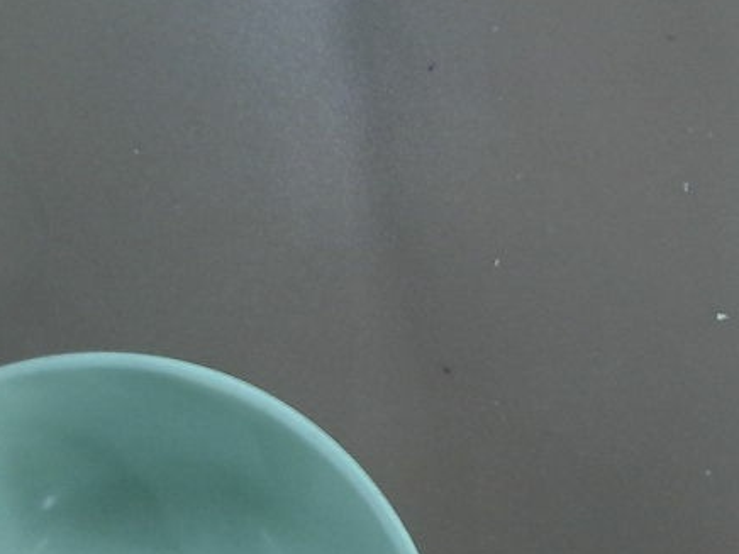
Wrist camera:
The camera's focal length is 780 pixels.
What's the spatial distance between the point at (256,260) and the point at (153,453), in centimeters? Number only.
6.0
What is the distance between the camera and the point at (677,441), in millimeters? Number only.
203
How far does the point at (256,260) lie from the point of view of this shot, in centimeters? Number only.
21.2
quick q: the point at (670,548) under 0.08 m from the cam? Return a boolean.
false
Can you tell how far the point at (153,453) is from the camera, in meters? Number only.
0.175
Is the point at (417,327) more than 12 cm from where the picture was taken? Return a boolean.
true
